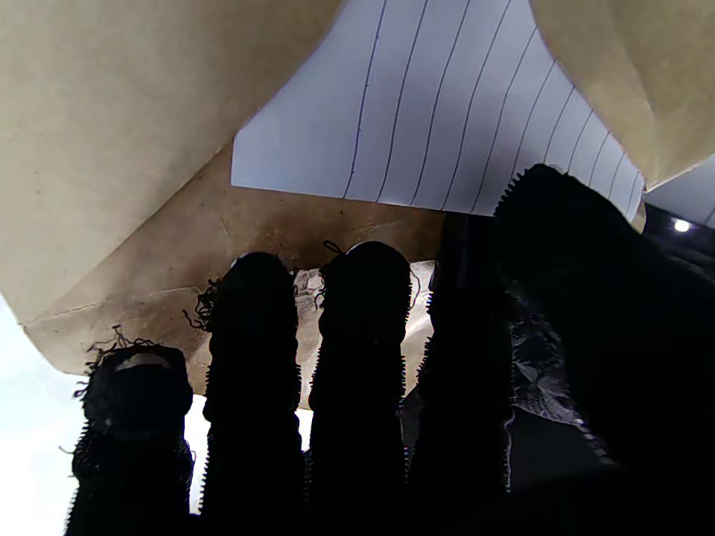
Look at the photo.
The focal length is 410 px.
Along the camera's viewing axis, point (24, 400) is 42 centimetres out.
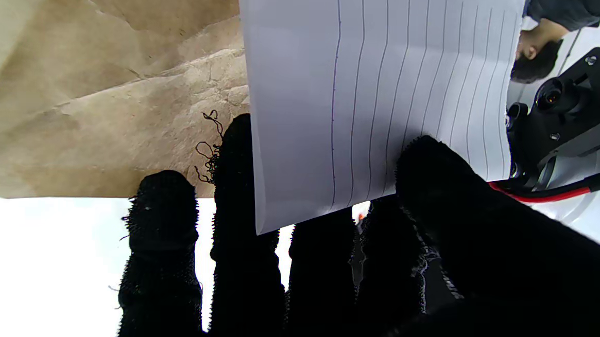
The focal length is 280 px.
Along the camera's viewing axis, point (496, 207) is 6 centimetres out.
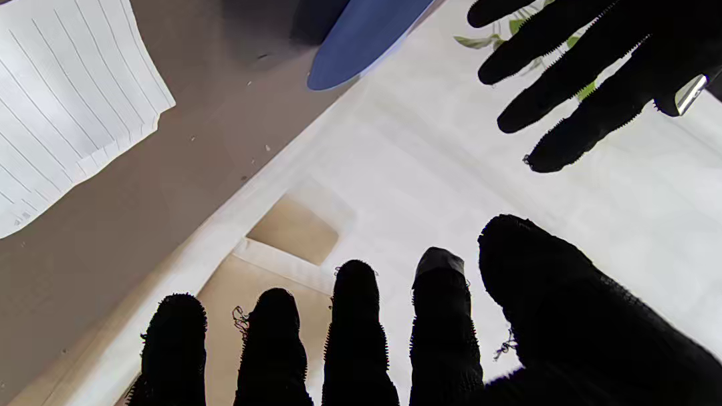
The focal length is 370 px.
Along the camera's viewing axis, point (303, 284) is 56 centimetres out.
